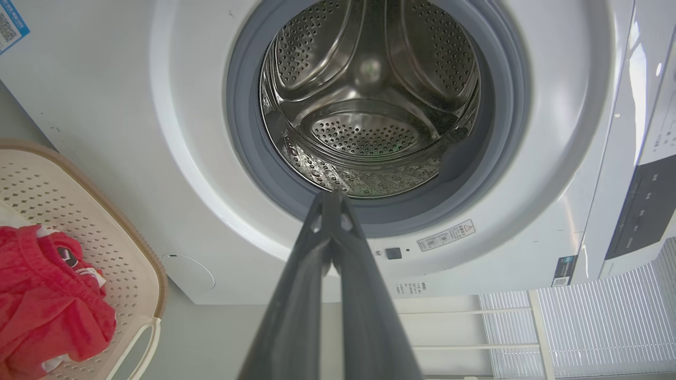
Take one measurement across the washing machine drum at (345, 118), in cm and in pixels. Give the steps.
Real size ≈ 32.9 cm
Opposite edges: (229, 118), (514, 118)
Size in pixels = 514 - 229 = 285 px
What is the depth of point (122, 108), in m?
0.32
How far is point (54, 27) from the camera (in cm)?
27.9
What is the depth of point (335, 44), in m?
0.61
